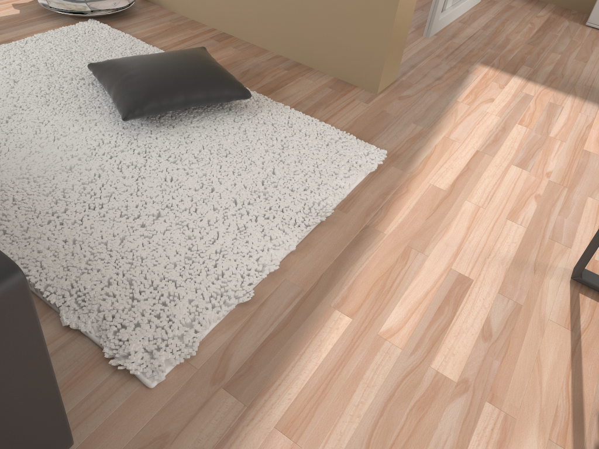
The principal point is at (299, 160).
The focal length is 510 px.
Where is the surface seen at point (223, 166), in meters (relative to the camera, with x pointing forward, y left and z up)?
(2.08, 0.31, -0.02)

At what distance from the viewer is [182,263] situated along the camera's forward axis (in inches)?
65.0

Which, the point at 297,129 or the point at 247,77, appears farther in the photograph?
the point at 247,77

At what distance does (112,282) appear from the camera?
1.56 metres

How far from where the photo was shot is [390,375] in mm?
1458

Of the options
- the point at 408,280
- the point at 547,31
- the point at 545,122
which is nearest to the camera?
the point at 408,280

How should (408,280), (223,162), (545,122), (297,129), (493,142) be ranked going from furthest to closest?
(545,122) → (493,142) → (297,129) → (223,162) → (408,280)

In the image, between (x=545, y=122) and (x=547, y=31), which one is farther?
(x=547, y=31)

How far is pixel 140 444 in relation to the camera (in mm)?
1231

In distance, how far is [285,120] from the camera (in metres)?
2.42

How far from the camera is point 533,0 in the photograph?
4.64 m

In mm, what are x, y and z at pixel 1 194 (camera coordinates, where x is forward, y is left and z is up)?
(1806, 1045, -118)

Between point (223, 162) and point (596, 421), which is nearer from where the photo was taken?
point (596, 421)

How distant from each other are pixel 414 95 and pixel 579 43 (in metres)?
1.85

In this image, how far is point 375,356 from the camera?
1500 millimetres

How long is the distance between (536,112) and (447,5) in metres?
1.21

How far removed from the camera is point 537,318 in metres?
1.69

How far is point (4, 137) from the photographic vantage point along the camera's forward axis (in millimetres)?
2072

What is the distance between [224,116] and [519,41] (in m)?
2.46

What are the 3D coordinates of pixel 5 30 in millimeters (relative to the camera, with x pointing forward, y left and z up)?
(2901, 1656, 734)

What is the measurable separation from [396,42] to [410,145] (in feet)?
2.04

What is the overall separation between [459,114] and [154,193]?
1.67 m

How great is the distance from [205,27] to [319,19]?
2.76 feet
